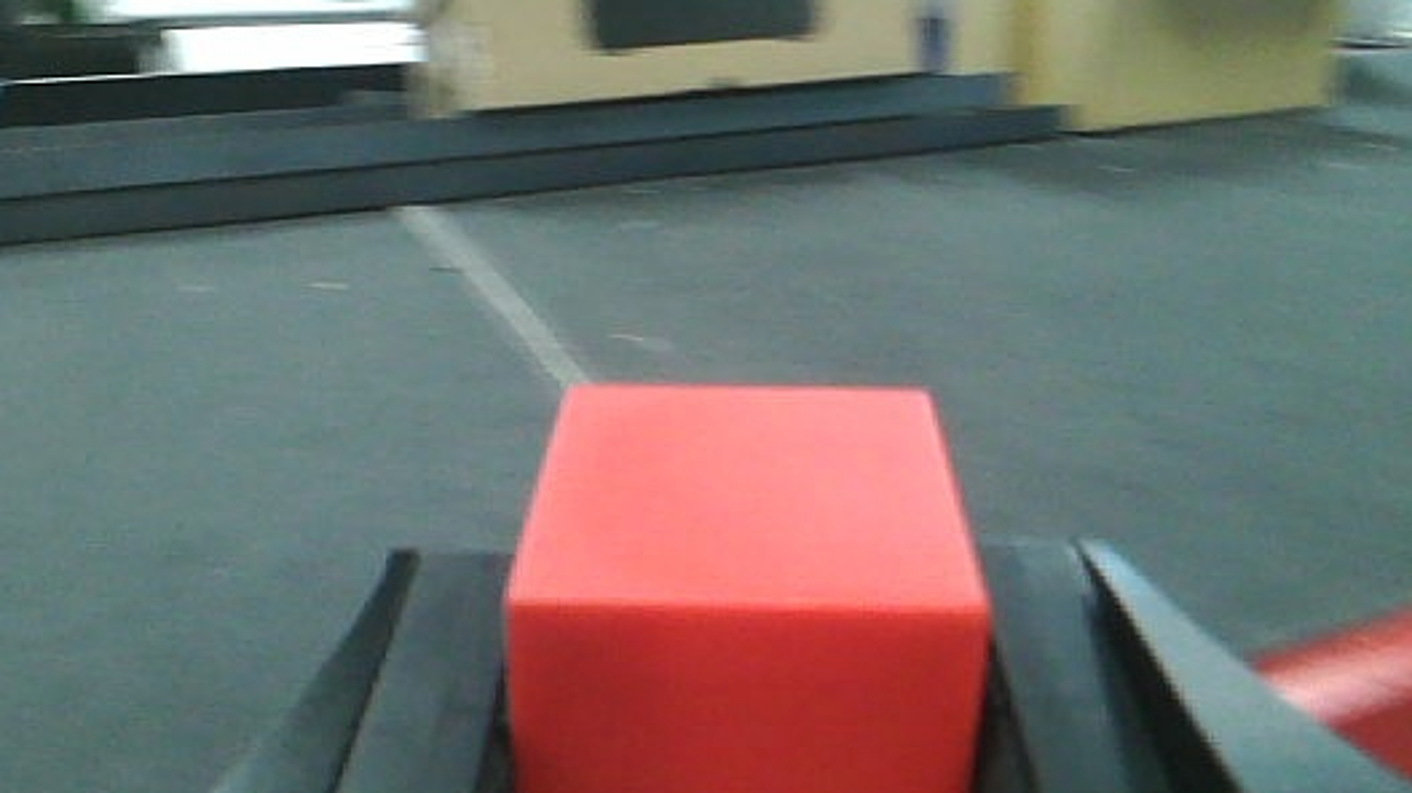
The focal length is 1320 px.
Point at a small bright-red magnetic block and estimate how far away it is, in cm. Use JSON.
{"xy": [748, 614], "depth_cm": 9.3}
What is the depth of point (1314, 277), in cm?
105.5
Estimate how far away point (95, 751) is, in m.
0.510
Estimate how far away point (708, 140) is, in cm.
133.7
